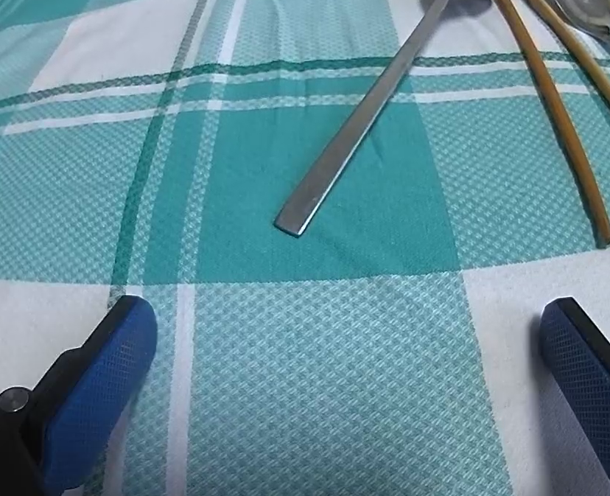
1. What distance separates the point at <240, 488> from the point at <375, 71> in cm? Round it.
15 centimeters
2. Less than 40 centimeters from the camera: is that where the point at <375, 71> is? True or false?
true
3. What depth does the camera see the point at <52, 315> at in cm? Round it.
12 centimeters
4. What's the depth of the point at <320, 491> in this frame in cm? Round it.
9 centimeters
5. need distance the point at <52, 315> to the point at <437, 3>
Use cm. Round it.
20 centimeters
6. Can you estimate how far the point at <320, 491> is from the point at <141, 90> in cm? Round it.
16 centimeters
